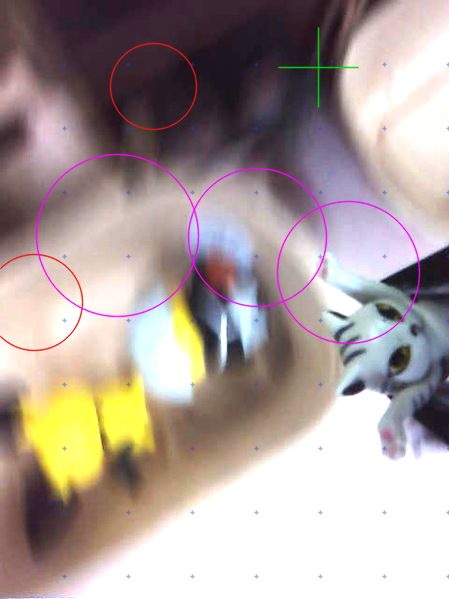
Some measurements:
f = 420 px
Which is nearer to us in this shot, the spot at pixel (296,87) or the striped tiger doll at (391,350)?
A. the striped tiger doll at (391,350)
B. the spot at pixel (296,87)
A
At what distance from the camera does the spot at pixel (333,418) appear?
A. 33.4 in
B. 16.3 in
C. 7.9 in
C
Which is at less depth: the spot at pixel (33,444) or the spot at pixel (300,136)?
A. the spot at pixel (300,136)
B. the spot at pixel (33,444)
B
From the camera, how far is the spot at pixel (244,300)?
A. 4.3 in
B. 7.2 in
B
